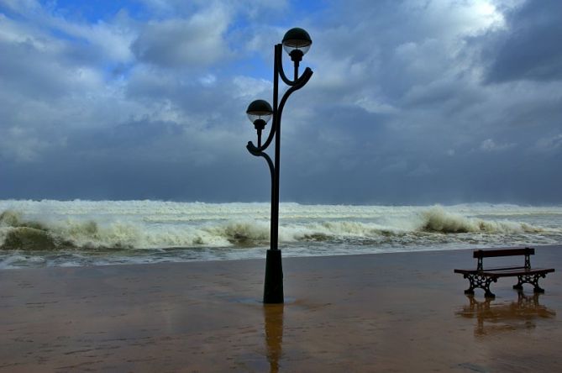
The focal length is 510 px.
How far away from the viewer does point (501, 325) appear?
21.0 feet

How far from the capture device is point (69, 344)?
5488 mm

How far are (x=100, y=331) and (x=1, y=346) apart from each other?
1062mm

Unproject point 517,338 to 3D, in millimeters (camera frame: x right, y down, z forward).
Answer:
(2654, 1708, 5688)

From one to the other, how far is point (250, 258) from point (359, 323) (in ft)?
29.8

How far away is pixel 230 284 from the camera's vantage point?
10047mm

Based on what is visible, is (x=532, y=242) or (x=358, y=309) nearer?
(x=358, y=309)

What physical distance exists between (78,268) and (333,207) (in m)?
54.2

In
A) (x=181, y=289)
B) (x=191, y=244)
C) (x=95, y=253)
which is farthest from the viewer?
(x=191, y=244)

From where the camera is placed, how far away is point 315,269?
12.5 metres

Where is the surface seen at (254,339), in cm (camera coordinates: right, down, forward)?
(-29, 172, 570)

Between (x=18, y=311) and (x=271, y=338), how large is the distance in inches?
159

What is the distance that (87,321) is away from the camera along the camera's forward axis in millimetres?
6676

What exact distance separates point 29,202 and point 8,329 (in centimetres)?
4935

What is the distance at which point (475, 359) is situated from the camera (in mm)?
4871

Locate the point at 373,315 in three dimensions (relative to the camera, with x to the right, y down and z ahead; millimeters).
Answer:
(1282, 1789, 7043)

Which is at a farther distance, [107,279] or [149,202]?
[149,202]

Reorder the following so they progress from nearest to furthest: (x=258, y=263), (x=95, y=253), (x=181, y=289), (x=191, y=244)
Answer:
(x=181, y=289)
(x=258, y=263)
(x=95, y=253)
(x=191, y=244)

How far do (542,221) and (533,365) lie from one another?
44.2 m

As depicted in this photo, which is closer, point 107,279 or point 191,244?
point 107,279

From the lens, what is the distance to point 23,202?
5006cm

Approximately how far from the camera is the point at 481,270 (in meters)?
8.73

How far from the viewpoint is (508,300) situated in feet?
27.1
